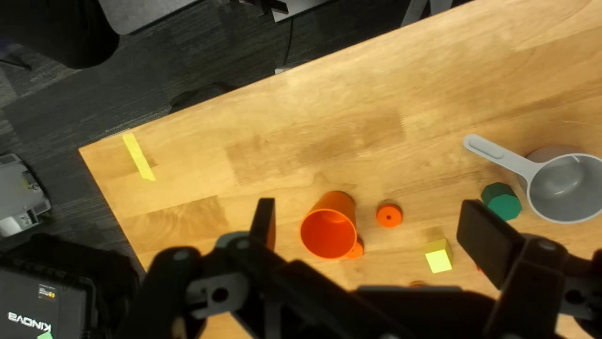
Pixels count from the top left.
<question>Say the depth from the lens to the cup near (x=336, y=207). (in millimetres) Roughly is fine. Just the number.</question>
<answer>452</answer>
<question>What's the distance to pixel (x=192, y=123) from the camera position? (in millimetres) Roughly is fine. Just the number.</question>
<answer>541</answer>
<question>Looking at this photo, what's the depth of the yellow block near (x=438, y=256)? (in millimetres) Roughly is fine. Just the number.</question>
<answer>487</answer>
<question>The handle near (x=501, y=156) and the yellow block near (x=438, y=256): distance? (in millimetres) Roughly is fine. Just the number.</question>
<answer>170</answer>
